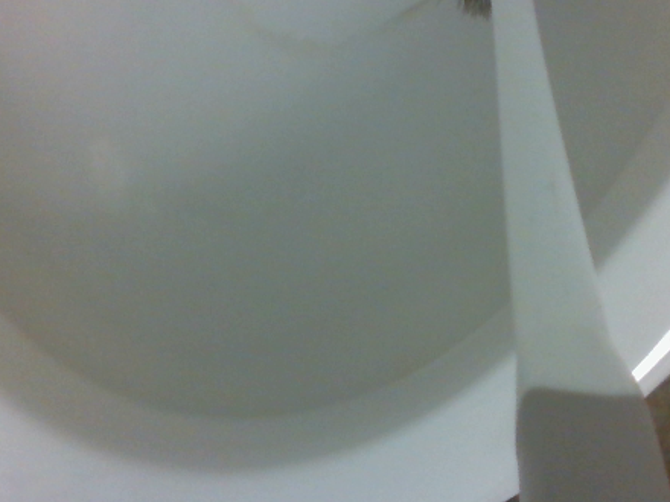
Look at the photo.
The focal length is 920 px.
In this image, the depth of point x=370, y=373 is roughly 33.3 cm.
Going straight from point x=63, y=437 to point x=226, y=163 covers 14.1 cm.
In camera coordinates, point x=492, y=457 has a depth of 29.5 cm.
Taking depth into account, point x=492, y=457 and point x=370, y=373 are 5.7 cm apart.
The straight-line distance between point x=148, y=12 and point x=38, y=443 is 19.2 cm.
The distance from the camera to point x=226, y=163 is 41.0 cm.
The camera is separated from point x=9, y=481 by 31.8 cm.
